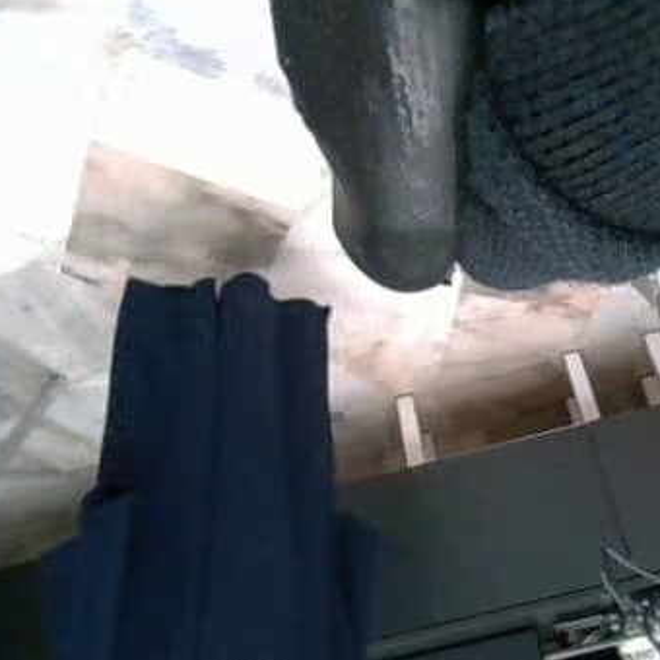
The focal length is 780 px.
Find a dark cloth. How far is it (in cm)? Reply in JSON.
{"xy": [208, 589], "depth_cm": 90.7}
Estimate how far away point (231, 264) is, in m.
1.261
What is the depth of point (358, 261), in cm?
9.4
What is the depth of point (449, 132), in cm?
7.1
